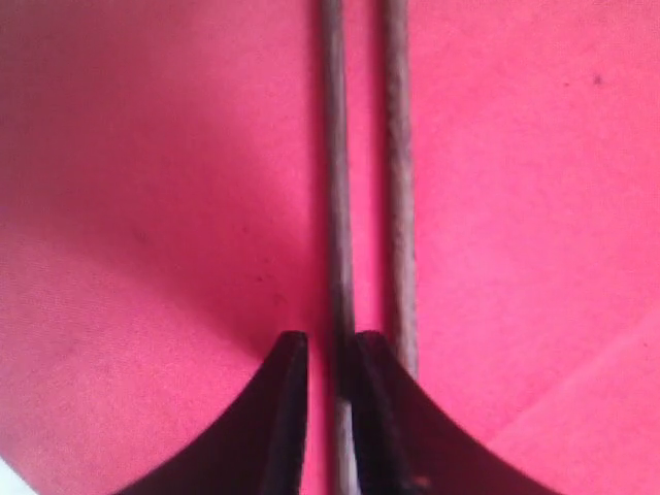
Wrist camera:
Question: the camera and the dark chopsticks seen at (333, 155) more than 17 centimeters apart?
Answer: nope

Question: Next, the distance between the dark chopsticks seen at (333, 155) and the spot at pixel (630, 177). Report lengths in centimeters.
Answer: 7.8 centimeters

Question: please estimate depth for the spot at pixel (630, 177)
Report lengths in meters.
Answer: 0.135 meters

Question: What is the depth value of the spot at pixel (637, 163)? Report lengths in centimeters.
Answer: 13.4 centimeters

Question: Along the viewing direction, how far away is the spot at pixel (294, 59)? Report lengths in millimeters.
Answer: 129 millimeters

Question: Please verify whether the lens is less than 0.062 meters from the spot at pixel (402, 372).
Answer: nope

